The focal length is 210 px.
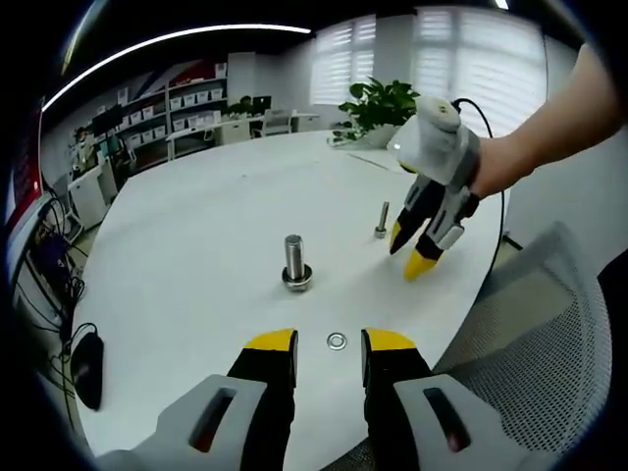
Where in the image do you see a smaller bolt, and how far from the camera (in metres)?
(381,227), 0.331 metres

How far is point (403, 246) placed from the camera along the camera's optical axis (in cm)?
32.0

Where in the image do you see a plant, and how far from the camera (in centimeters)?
(378,106), 79.9 centimeters

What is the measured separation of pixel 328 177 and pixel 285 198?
17.0cm

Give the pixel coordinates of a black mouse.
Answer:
(86, 368)

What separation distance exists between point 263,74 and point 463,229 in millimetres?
6130

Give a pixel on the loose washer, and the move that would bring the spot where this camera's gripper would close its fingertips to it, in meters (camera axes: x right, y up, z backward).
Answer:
(337, 340), offset (0.014, -0.053, -0.070)

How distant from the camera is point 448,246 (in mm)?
198

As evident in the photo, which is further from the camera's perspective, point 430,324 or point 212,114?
point 212,114

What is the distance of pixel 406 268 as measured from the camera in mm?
242

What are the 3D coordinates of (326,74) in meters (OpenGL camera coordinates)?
(0.012, 3.353, -3.253)

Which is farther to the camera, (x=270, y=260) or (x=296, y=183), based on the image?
(x=296, y=183)

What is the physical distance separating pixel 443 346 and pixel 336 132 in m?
0.87

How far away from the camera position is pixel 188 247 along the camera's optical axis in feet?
0.97

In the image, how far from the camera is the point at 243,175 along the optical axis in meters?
0.56

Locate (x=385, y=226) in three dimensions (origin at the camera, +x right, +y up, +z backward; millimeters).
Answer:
(108, 24, -367)

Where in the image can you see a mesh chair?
(549, 334)

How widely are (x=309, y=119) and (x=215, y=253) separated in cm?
309.6

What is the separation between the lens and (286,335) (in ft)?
0.31

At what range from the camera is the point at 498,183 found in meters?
0.15

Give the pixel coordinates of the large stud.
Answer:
(295, 263)

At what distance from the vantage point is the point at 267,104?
11.016 feet

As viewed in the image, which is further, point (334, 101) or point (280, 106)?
point (280, 106)
